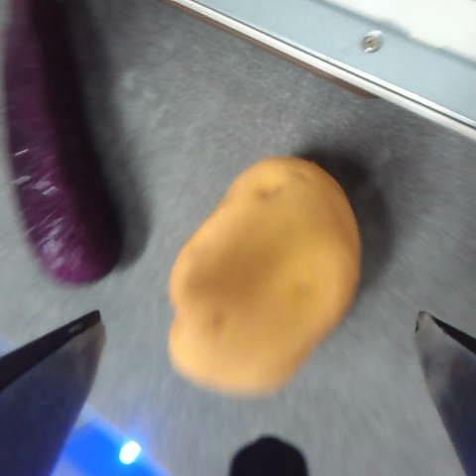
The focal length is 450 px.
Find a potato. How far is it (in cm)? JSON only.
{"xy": [266, 277], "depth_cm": 14.8}
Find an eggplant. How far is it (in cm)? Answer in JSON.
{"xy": [67, 210], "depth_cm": 19.5}
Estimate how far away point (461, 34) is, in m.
0.150
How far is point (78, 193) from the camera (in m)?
0.199
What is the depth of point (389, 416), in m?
0.189
